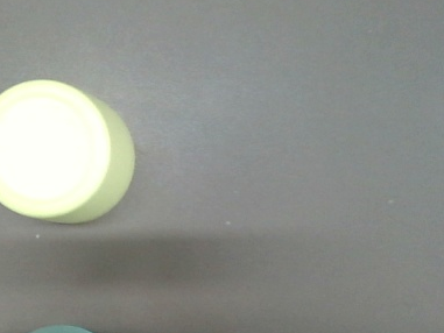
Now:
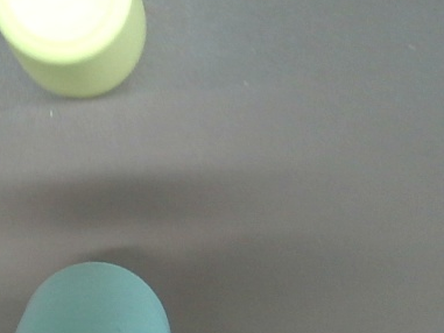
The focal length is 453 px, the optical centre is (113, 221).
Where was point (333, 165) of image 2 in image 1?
[312, 307]
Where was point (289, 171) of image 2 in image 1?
[267, 310]
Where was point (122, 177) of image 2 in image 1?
[102, 302]
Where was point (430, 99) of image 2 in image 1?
[408, 251]
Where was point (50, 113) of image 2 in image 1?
[36, 235]
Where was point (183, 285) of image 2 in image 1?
out of view
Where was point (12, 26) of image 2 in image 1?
out of view
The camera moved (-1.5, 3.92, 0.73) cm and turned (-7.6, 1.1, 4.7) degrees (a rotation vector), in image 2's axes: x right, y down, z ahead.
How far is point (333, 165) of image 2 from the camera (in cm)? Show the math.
In image 1: (312, 307)
Lens distortion: small
Without the rotation = (312, 307) rotated by (7.6, -1.1, -4.7) degrees = (303, 230)
Shift in y = 230 − 165 = 65 px
Pixels from centre = 230 − 221 = 9 px
Depth = (focal length × move down − pixels from centre × move ahead) ÷ shift = (453 × 3.92 − 9 × 0.73) ÷ 65 = (1775.76 − 6.57) ÷ 65 = 1769.19 ÷ 65 = 27.2 cm
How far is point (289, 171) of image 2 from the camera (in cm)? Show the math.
In image 1: (267, 310)
Lens distortion: small
Without the rotation = (267, 310) rotated by (7.6, -1.1, -4.7) degrees = (259, 236)
Shift in y = 236 − 171 = 65 px
Pixels from centre = 236 − 221 = 15 px
Depth = (focal length × move down − pixels from centre × move ahead) ÷ shift = (453 × 3.92 − 15 × 0.73) ÷ 65 = (1775.76 − 10.95) ÷ 65 = 1764.81 ÷ 65 = 27.2 cm
